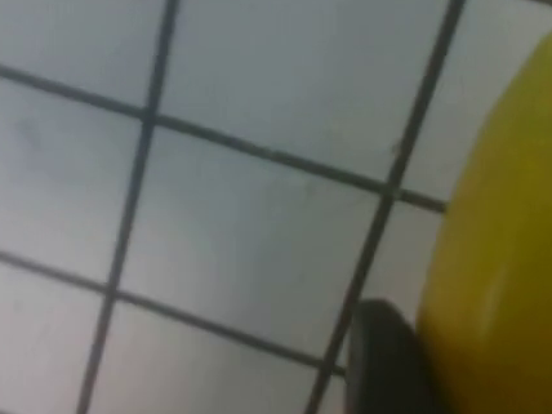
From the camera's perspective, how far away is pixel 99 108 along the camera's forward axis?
0.544 feet

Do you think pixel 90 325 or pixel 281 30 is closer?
pixel 281 30

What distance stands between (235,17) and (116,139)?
0.121ft

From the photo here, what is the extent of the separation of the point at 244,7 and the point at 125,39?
0.084ft

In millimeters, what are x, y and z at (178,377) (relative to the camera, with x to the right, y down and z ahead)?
(-23, 40, 181)

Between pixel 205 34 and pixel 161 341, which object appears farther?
pixel 161 341

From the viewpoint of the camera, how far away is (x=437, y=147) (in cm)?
15.7

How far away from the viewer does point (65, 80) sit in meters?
0.17

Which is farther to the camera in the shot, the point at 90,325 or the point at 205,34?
the point at 90,325

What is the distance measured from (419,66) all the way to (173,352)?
8.4 cm

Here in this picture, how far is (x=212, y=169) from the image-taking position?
166mm

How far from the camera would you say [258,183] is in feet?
0.54

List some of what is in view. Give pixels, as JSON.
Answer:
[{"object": "banana", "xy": [544, 252]}]

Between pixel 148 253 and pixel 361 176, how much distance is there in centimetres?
5.0

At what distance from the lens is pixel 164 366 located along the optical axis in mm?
181

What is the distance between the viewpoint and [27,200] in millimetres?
175

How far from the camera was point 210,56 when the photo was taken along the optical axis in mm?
159

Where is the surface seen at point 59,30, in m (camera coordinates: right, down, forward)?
(-0.045, -0.037, 0.162)
